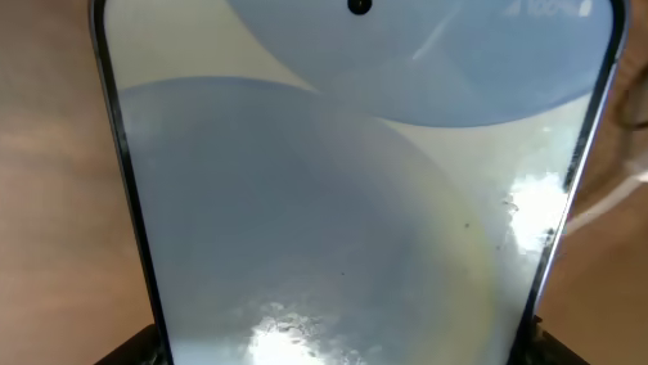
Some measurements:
Prompt: Which is the far one, pixel (368, 160) or pixel (567, 244)?
Response: pixel (567, 244)

Prompt: What depth would a depth sensor at the camera report for pixel (247, 197)? Use cm.
Response: 6.7 centimeters

Prompt: What is the direct line distance between pixel (349, 261) and pixel (247, 197)? Use cm.
Response: 2.1 centimeters

Prompt: What's the range from the camera to pixel (349, 261)? Use cm.
Response: 7.3 centimeters

Prompt: Range to pixel (185, 94)? Use cm.
Response: 6.1 centimeters

Prompt: How big is the depth gap between pixel (32, 138) and pixel (441, 124)? Use cm.
Response: 7.8 centimeters

Prompt: How far is pixel (368, 160) to pixel (441, 124)? Use cm.
Response: 1.2 centimeters

